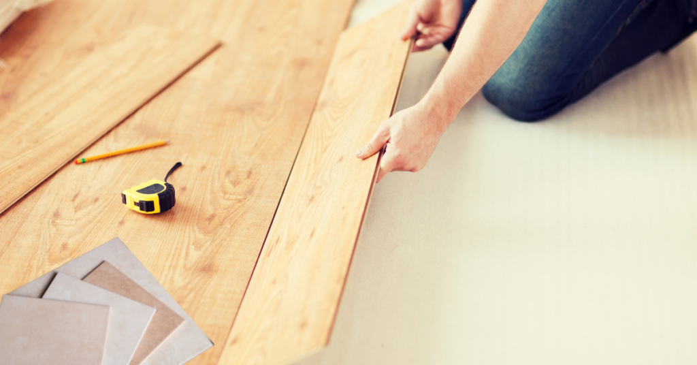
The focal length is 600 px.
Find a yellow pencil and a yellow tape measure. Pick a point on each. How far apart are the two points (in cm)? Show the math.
Yellow pencil: pixel (121, 151), depth ≈ 102.4 cm
Yellow tape measure: pixel (151, 195), depth ≈ 90.3 cm
Gap in the image plane ≈ 11.6 cm
Depth gap = 102.4 - 90.3 = 12.1 cm
Total distance = sqrt(gap in the image plane^2 + depth gap^2) = sqrt(11.6^2 + 12.1^2) = 16.8 cm
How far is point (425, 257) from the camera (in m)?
0.971
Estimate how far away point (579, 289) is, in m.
0.948
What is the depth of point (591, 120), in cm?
126.1
